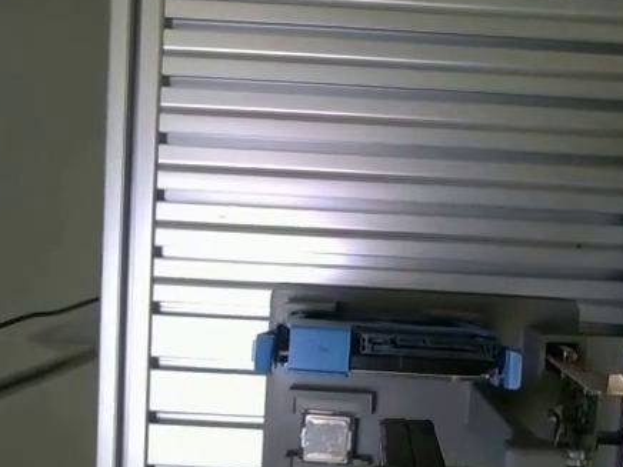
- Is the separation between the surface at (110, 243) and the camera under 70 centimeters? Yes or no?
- yes
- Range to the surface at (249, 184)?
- 40.5 centimeters
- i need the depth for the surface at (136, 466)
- 40.4 centimeters
